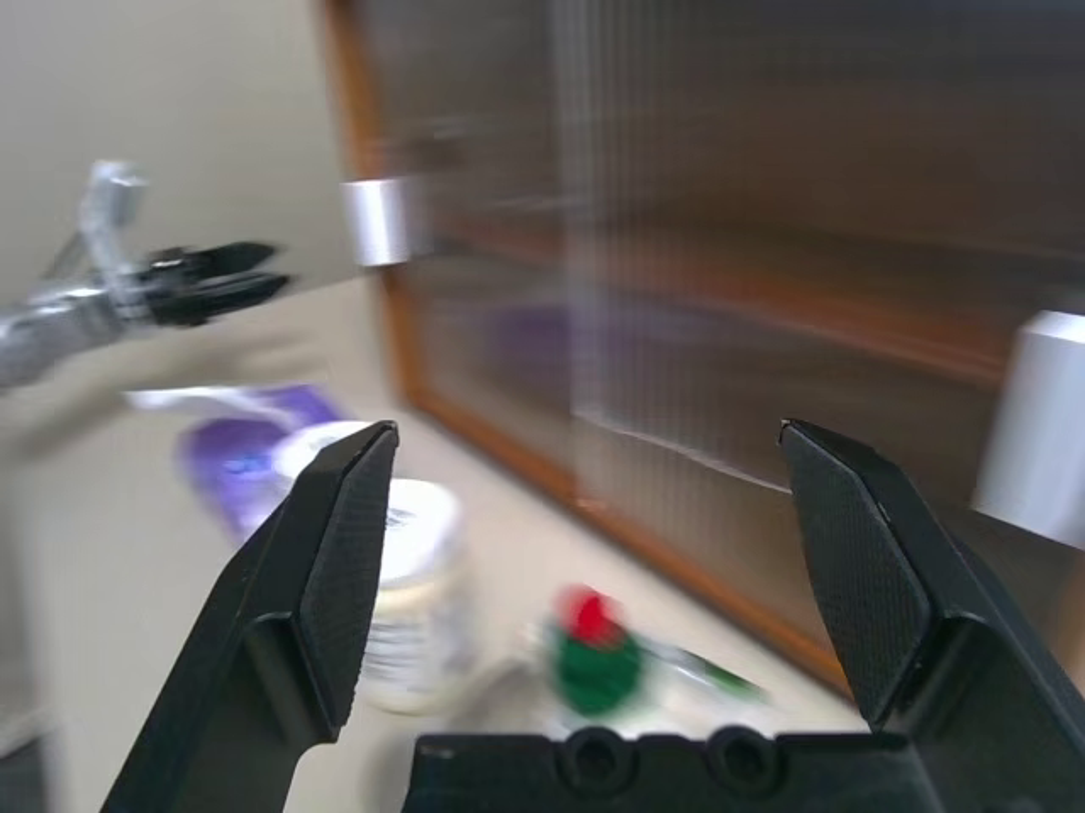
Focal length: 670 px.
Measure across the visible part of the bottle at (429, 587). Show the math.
Actual size ≈ 9.8 cm
Edge pixels: (410, 711), (445, 489)
Size in the image = sqrt((445 - 410)^2 + (711 - 489)^2) = 225 px
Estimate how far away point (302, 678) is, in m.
0.072
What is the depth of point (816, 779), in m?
0.060
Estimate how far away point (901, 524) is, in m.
0.077
